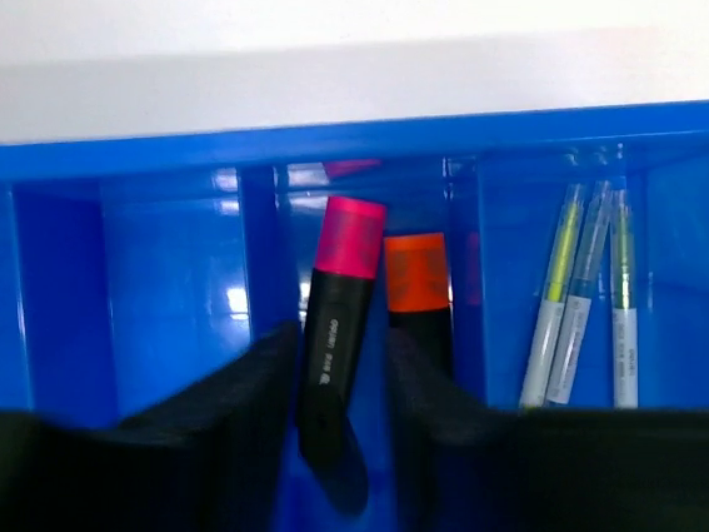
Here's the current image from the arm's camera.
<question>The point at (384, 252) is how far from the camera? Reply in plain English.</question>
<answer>It's roughly 22.5 cm from the lens.</answer>
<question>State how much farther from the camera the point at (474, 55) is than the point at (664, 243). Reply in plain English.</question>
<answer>That's about 3.1 cm.</answer>
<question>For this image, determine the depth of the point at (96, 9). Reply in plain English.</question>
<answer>It's about 23.2 cm away.</answer>
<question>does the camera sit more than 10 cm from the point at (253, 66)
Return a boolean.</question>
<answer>True</answer>
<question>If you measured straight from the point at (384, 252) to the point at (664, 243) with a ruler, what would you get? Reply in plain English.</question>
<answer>Around 11.6 cm, point to point.</answer>
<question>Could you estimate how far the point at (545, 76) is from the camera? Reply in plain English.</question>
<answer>22.8 cm, roughly.</answer>
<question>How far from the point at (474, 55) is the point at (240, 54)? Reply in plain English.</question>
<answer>Looks like 10.9 cm.</answer>
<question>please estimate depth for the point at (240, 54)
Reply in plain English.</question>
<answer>Close to 23.1 cm.</answer>
